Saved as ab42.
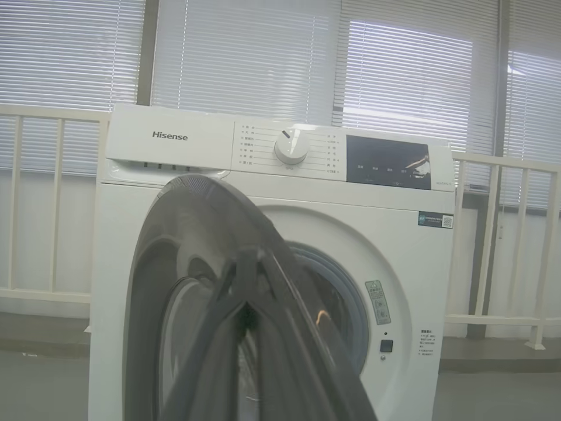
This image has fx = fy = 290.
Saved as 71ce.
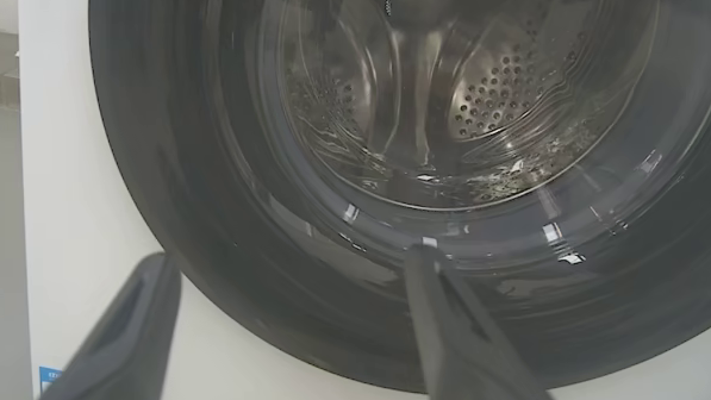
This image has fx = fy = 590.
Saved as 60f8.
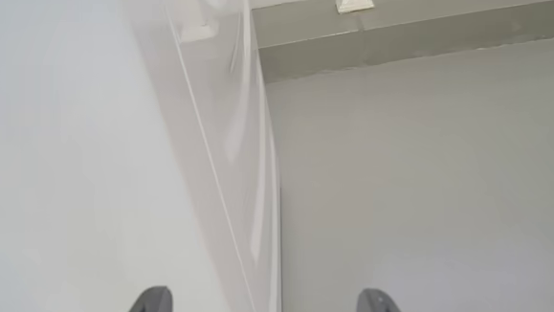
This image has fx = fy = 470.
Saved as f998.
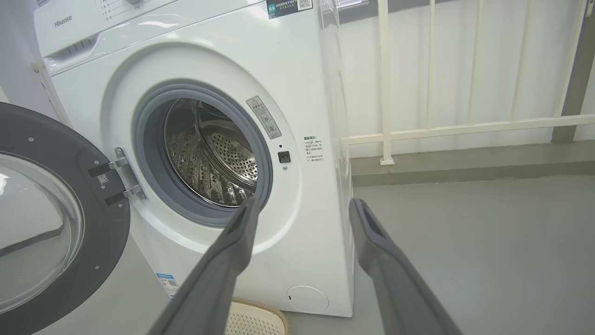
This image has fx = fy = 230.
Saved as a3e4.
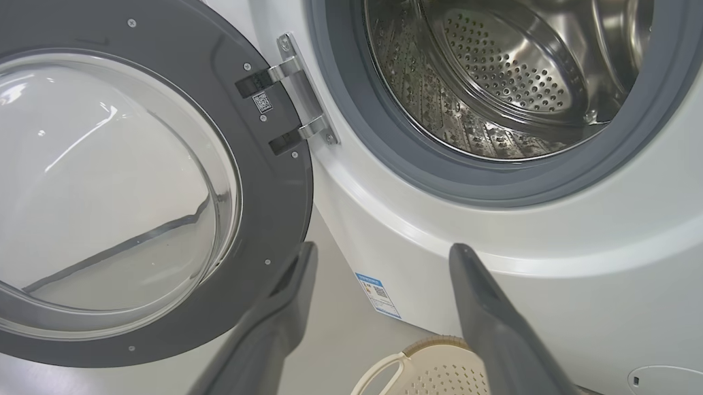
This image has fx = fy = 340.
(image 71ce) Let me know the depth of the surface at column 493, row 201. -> ~0.4 meters.
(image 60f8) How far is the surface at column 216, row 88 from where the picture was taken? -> ~0.3 meters.
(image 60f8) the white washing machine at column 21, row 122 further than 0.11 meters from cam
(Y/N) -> Y.
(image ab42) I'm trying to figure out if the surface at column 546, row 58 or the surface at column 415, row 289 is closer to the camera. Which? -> The surface at column 415, row 289.
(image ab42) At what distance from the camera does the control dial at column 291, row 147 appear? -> ~0.5 meters.
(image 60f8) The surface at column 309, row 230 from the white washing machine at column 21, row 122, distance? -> ~0.5 meters.
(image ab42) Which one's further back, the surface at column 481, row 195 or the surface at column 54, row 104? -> The surface at column 481, row 195.
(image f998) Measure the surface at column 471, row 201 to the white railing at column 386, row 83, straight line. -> ~0.6 meters.
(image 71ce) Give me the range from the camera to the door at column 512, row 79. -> ~0.4 meters.
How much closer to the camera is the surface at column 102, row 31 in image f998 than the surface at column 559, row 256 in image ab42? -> 1.0 meters.
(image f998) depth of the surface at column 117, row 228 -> ~0.5 meters.
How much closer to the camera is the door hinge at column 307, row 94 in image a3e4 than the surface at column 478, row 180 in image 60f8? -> 0.2 meters.
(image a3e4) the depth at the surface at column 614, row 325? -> ~0.3 meters.
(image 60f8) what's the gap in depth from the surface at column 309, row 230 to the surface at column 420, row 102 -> ~0.2 meters.
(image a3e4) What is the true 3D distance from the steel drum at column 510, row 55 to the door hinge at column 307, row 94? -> ~0.3 meters.
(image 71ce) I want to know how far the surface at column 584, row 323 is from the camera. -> ~0.4 meters.
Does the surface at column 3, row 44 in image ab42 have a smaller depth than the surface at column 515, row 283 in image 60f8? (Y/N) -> N.
